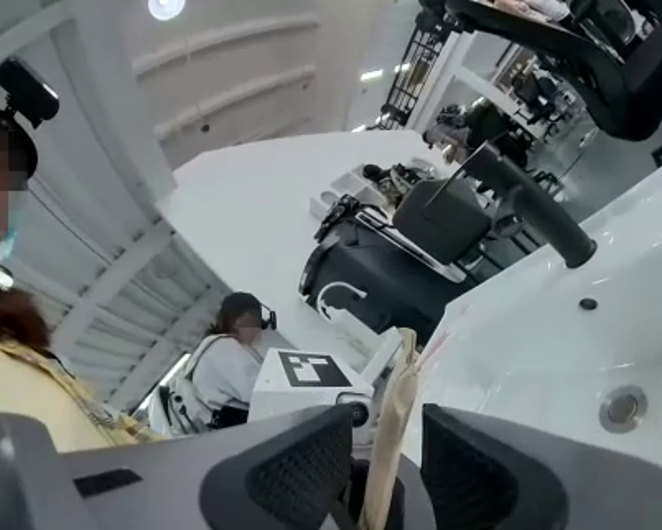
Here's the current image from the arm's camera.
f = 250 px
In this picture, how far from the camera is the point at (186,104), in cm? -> 410.6 cm
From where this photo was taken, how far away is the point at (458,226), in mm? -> 1081 mm
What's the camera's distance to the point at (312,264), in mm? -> 1362 mm
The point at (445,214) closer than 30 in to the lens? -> no
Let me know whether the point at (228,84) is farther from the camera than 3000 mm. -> yes
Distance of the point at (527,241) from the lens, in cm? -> 125.7 cm
